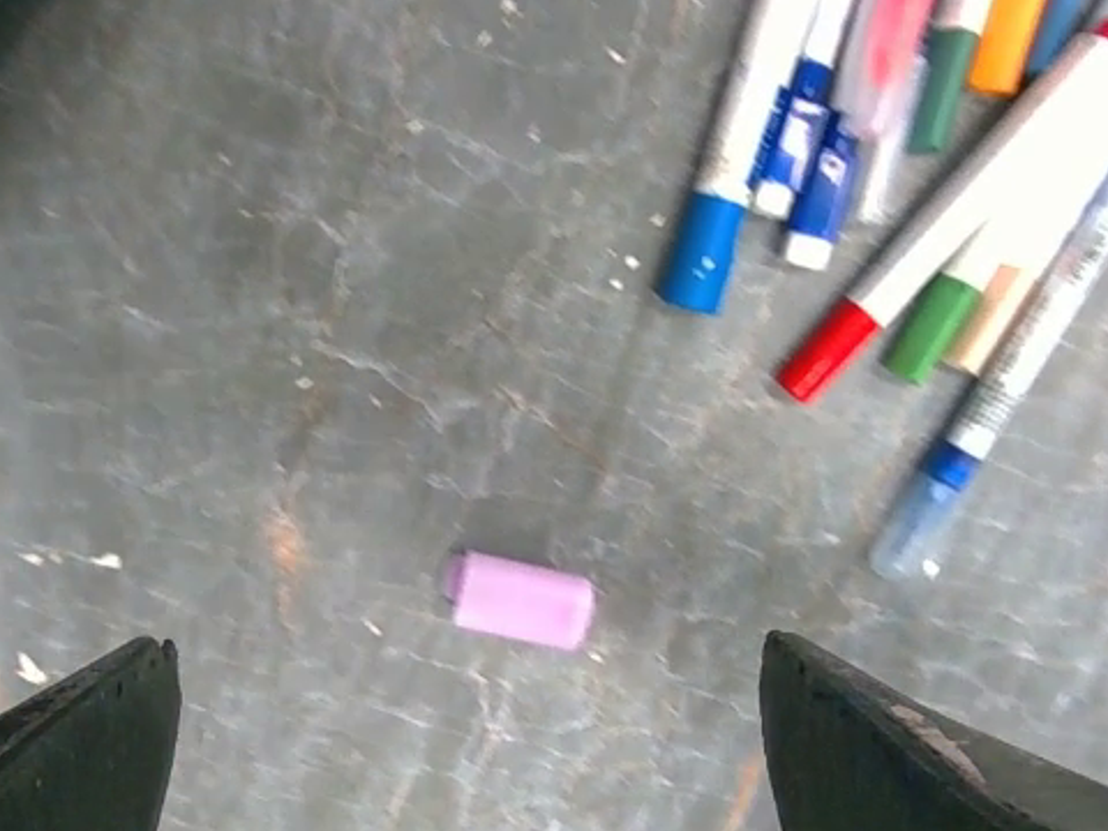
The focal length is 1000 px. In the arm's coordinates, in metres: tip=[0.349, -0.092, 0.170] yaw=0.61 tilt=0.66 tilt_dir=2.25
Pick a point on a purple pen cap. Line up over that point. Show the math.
Purple pen cap: pixel (520, 601)
Where the gripper would land: (498, 473)
Offset right in the picture ≈ 0.007 m
Offset up in the picture ≈ -0.035 m
Picture right, in the arm's axes = (cos(yaw), sin(yaw)) = (cos(0.61), sin(0.61)) = (0.820, 0.573)
Picture up, in the arm's axes = (-sin(yaw), cos(yaw)) = (-0.573, 0.820)
Move = offset right × picture right + offset up × picture up = 0.007 × (0.820, 0.573) + (-0.035) × (-0.573, 0.820) = (0.026, -0.025) m
Target = tip + move = (0.349, -0.092) + (0.026, -0.025) = (0.375, -0.117) m
Distance to move = √(0.026² + (-0.025)²) = 0.036 m
Lined up already (within 0.02 m)? 0.036 ≥ 0.02, so no
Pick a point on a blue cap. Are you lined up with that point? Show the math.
Blue cap: pixel (709, 225)
Where the gripper would land: (498, 473)
Offset right in the picture ≈ 0.058 m
Offset up in the picture ≈ 0.071 m
Picture right, in the arm's axes = (cos(yaw), sin(yaw)) = (cos(0.61), sin(0.61)) = (0.820, 0.573)
Picture up, in the arm's axes = (-sin(yaw), cos(yaw)) = (-0.573, 0.820)
Move = offset right × picture right + offset up × picture up = 0.058 × (0.820, 0.573) + 0.071 × (-0.573, 0.820) = (0.007, 0.091) m
Target = tip + move = (0.349, -0.092) + (0.007, 0.091) = (0.356, -0.001) m
Distance to move = √(0.007² + 0.091²) = 0.091 m
Lined up (within 0.02 m)? 0.091 ≥ 0.02, so no
